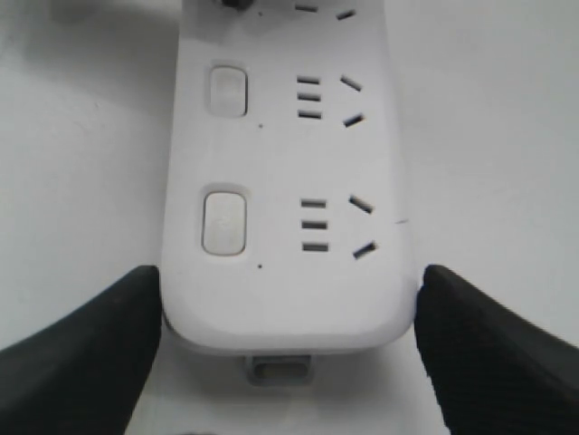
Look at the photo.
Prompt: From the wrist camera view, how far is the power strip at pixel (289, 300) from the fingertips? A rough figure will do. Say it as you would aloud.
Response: two centimetres

